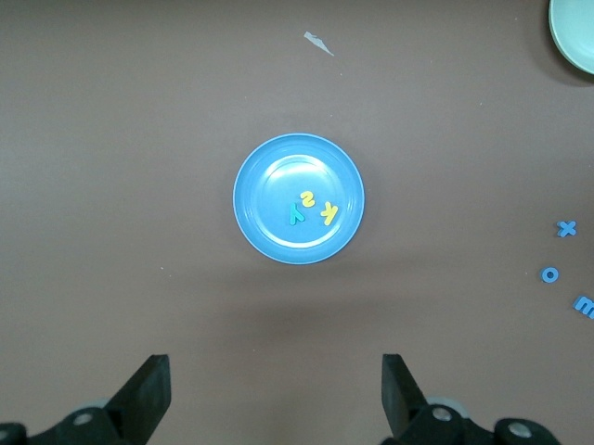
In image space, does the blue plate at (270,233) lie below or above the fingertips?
above
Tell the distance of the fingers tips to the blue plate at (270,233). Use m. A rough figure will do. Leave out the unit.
0.40
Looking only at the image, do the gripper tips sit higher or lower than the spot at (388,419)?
higher
